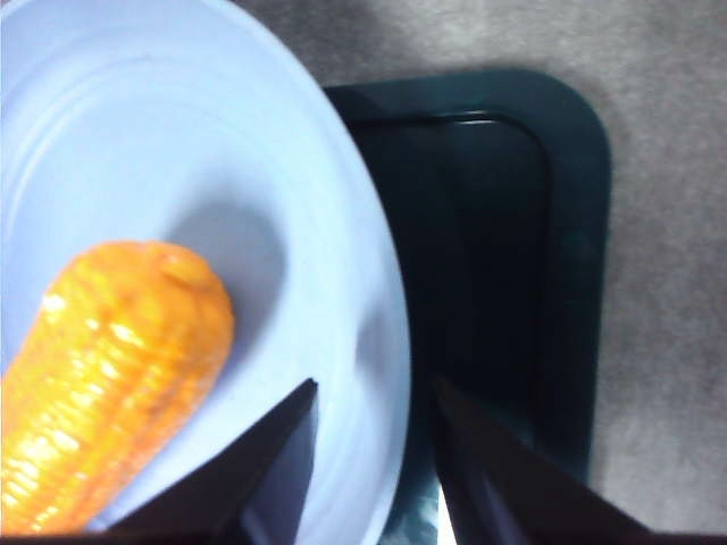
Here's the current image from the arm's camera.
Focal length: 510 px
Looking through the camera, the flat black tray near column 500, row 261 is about 12.9 cm away.
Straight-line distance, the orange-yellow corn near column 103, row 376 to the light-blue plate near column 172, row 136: 8.0 cm.
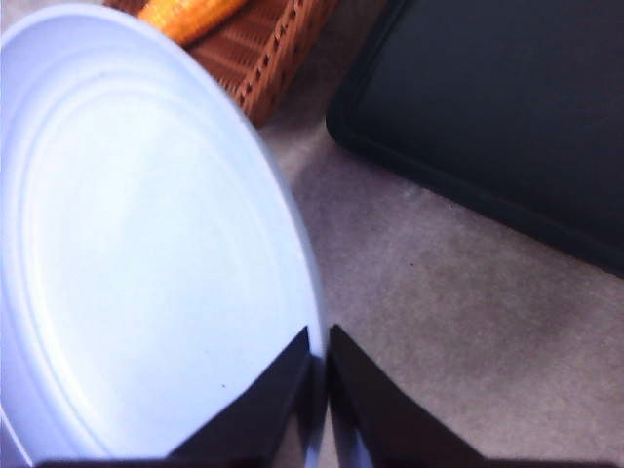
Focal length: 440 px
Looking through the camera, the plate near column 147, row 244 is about 16.8 cm away.
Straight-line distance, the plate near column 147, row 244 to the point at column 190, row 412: 6.5 cm.
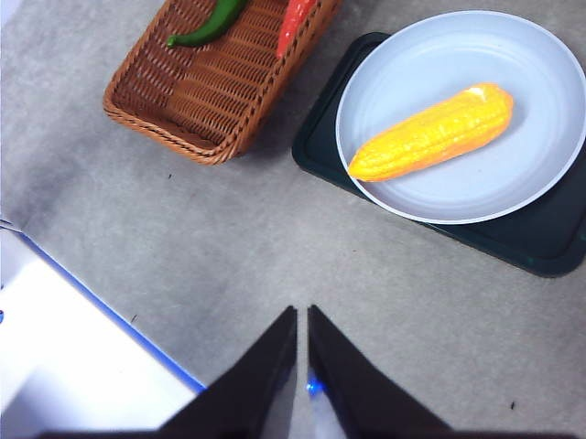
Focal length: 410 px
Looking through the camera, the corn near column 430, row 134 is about 32.7 cm away.
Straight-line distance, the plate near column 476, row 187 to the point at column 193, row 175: 28.8 cm.
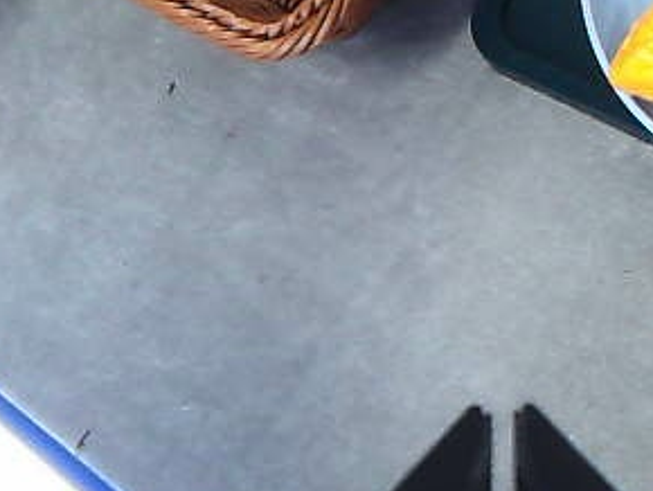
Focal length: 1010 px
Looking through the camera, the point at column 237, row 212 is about 44.5 cm away.
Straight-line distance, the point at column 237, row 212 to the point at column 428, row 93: 9.7 cm.
